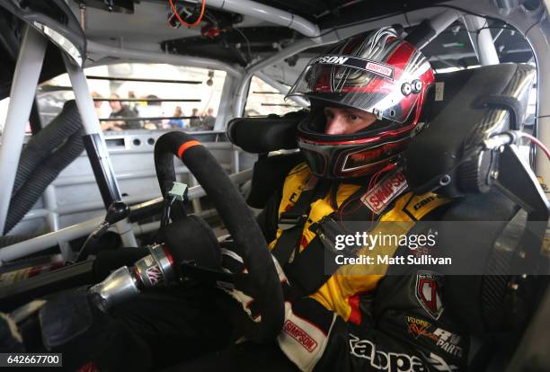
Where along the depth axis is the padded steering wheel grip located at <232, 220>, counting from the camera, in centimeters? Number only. 53.3
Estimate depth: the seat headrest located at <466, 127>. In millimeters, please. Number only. 665
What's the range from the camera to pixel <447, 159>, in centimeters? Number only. 64.9
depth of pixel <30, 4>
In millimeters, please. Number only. 847
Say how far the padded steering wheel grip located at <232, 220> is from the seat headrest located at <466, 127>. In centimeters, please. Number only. 41.6
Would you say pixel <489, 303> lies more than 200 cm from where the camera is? no
